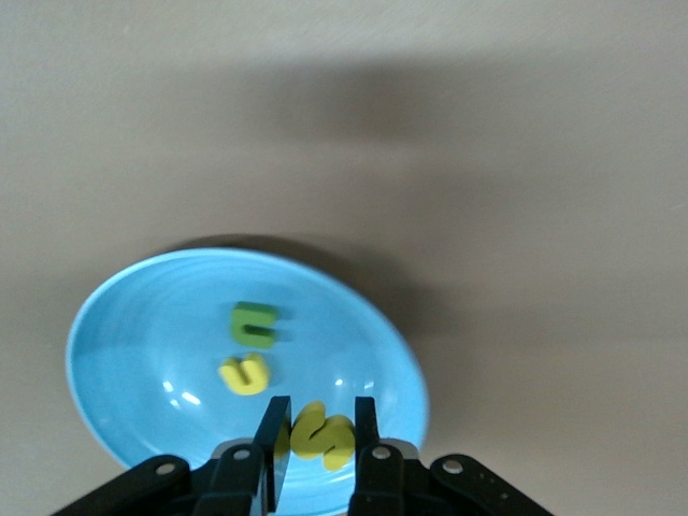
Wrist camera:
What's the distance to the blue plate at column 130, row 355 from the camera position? 231 mm from the camera.
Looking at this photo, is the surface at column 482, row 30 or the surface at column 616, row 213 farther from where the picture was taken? The surface at column 616, row 213 sits farther back.
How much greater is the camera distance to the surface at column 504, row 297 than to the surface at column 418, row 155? 28 mm farther.
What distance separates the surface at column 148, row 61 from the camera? About 172 mm from the camera.
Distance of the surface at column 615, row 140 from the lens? About 173 mm from the camera.
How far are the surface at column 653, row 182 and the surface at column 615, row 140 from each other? The distance is about 27 mm.
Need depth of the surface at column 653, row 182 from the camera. It's 179 mm away.
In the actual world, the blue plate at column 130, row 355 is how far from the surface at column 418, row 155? Looks like 188 mm.
